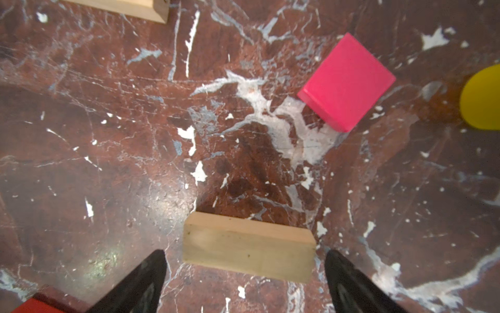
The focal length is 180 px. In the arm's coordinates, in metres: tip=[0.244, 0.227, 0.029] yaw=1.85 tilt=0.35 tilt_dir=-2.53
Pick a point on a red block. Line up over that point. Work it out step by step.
Red block: pixel (351, 79)
Going straight down, the gripper lands at: (242, 250)
Gap right in the picture ≈ 0.051 m
Gap up in the picture ≈ 0.085 m
Picture right, in the arm's axes = (cos(yaw), sin(yaw)) = (cos(1.85), sin(1.85)) = (-0.276, 0.961)
Picture up, in the arm's axes = (-sin(yaw), cos(yaw)) = (-0.961, -0.276)
Move = gap right × picture right + gap up × picture up = 0.051 × (-0.276, 0.961) + 0.085 × (-0.961, -0.276) = (-0.096, 0.026) m
New position = tip + move = (0.244, 0.227) + (-0.096, 0.026) = (0.148, 0.253) m
Length of the move = √((-0.096)² + 0.026²) = 0.099 m
Lined up before moving (within 0.02 m)? 0.099 ≥ 0.02, so no
